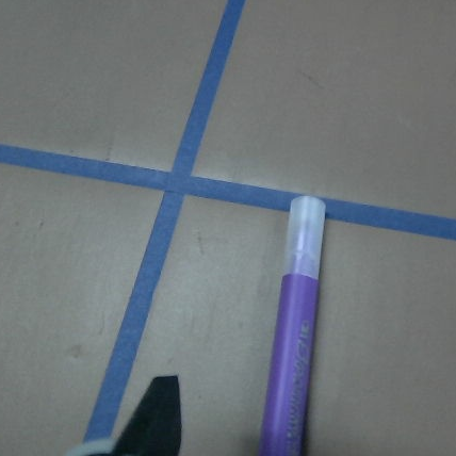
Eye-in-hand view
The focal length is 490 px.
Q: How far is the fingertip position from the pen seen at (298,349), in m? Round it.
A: 0.03
